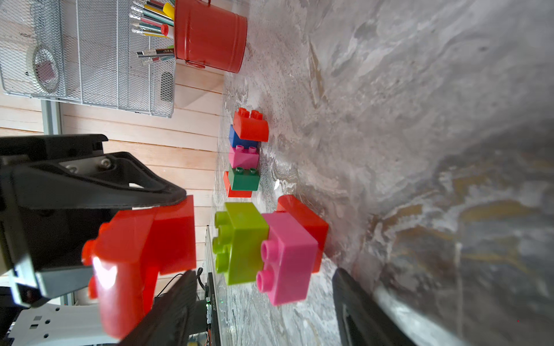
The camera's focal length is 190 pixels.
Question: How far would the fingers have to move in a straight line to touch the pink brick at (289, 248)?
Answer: 0.021 m away.

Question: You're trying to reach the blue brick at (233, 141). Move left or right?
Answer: Should be left.

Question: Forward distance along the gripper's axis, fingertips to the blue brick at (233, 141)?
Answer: 0.163 m.

